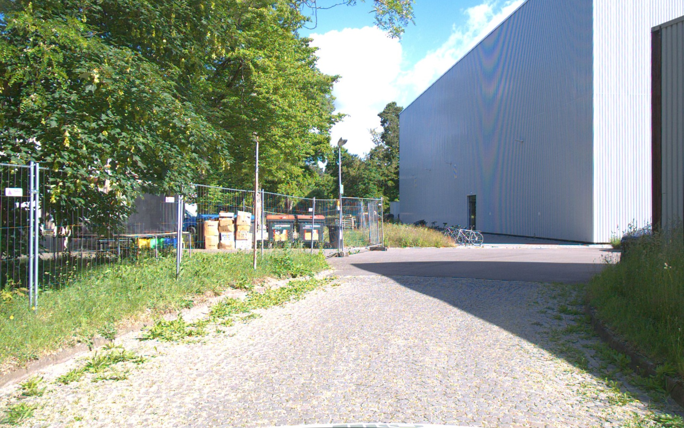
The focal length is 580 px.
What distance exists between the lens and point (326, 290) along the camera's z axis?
11551mm

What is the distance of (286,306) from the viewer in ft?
31.2

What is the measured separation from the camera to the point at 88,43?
24.5 feet

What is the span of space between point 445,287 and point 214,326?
5562mm

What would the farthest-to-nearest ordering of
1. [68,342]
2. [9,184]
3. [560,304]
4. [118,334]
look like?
[560,304] > [9,184] > [118,334] > [68,342]

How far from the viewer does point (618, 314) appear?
25.5 feet

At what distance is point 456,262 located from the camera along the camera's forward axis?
17.8 meters

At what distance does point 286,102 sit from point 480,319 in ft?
42.2

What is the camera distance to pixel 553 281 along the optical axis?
1307 cm

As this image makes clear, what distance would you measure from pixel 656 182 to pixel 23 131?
43.4 ft

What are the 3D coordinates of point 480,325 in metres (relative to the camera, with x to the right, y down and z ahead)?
(1.83, 1.51, 7.92)

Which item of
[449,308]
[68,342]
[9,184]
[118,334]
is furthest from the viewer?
[449,308]

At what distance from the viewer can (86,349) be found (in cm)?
651

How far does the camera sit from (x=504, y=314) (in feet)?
29.4

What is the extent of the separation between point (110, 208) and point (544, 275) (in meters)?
10.4

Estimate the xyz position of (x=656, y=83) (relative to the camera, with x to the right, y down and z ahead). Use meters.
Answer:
(7.40, -2.89, 13.78)

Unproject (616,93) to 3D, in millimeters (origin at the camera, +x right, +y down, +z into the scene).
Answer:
(13512, -5607, 28881)

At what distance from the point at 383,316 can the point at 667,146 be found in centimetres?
886

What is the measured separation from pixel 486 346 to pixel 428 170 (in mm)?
55141

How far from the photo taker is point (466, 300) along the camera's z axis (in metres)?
10.1

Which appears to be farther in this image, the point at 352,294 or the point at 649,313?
the point at 352,294

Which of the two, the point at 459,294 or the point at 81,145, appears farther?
the point at 459,294

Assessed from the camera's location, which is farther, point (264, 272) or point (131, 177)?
point (264, 272)
